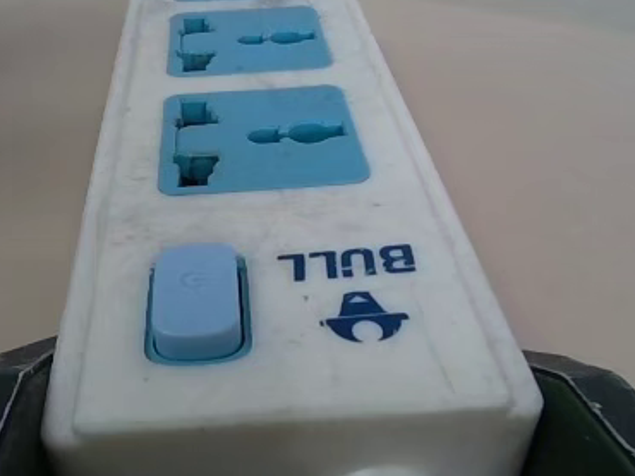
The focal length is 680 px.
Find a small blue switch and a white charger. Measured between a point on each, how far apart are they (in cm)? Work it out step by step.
Small blue switch: pixel (194, 322), depth ≈ 7.6 cm
White charger: pixel (290, 373), depth ≈ 7.4 cm
Gap in the image plane ≈ 1.2 cm
Depth gap = 7.6 - 7.4 = 0.2 cm
Straight-line distance = √(gap in the image plane² + depth gap²) = √(1.2² + 0.2²) = 1.2 cm
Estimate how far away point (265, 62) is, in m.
0.133
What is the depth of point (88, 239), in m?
0.094
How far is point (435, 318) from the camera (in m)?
0.079
